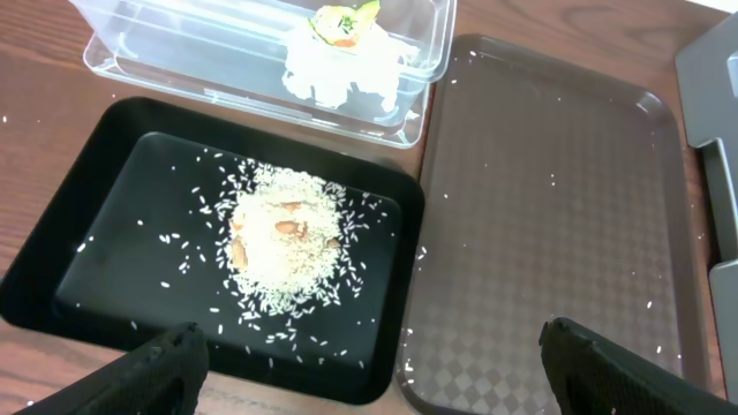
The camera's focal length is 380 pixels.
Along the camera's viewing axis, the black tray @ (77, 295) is 28.1cm out.
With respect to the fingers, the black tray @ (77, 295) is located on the left.
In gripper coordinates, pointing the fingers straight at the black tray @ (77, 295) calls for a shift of 22.2cm to the left and 11.1cm down.
